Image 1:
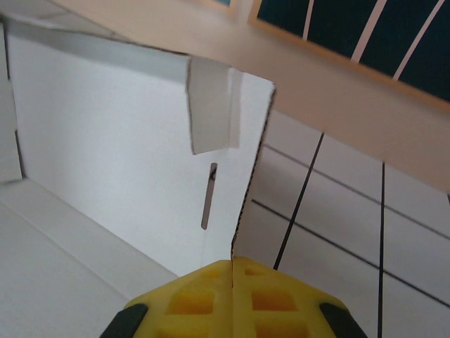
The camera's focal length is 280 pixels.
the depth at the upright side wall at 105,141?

17.5 cm

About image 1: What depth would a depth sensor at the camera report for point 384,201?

35.5 cm

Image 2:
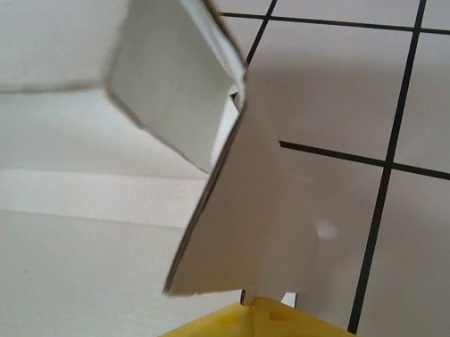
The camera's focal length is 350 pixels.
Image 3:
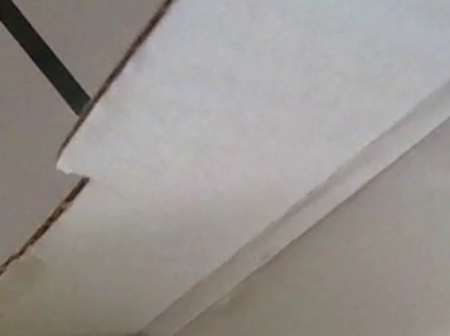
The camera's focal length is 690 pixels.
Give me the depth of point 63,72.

11.7 cm

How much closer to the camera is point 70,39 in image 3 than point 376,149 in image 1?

29.2 cm

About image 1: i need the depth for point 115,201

19.9 cm

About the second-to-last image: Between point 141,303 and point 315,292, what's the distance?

8.6 cm

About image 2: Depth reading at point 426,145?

18.1 cm

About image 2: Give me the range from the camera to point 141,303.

17.7 cm

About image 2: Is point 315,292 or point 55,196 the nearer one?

point 315,292

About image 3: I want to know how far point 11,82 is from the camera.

11.2 cm

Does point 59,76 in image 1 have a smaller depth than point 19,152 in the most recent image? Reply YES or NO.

NO

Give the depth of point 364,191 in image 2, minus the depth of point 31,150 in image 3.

6.7 cm

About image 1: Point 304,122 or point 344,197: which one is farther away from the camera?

point 304,122

